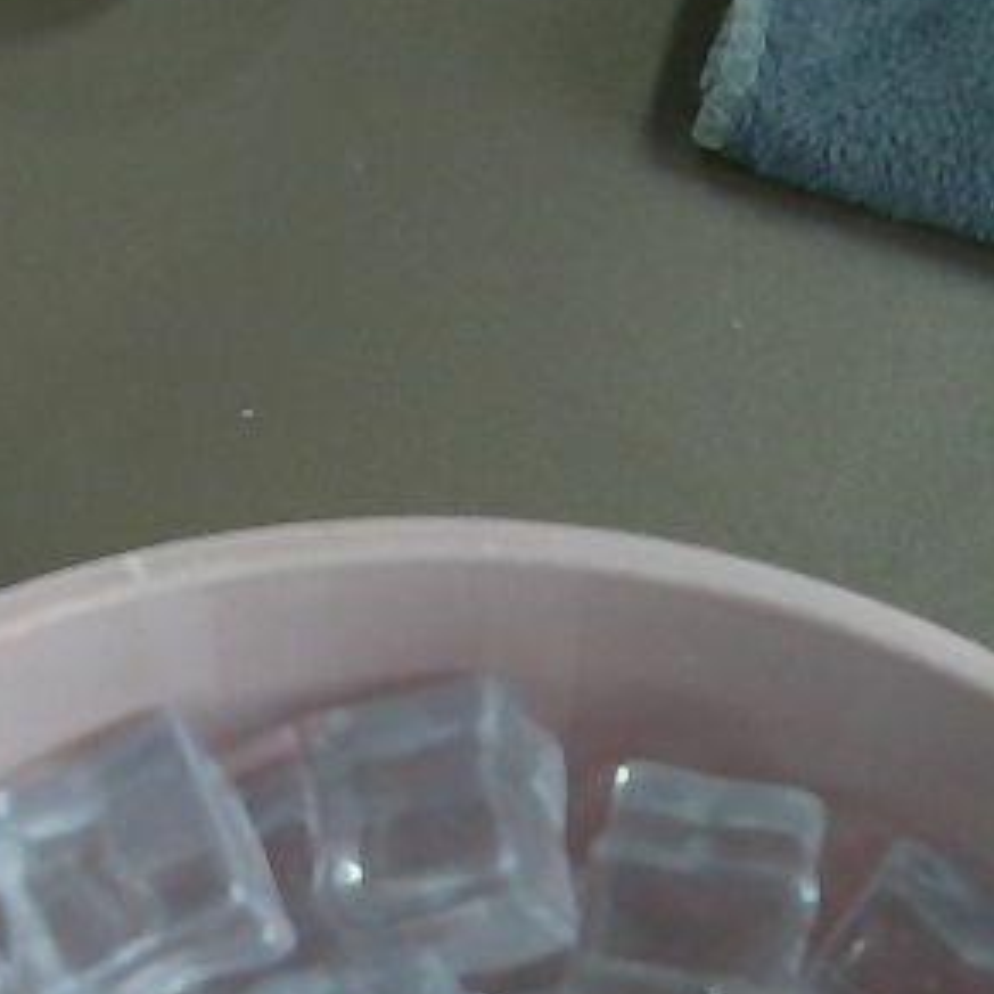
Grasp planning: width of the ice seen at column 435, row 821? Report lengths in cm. Looks like 2.4 centimetres.
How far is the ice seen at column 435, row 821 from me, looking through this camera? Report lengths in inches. 6.0 inches, roughly.
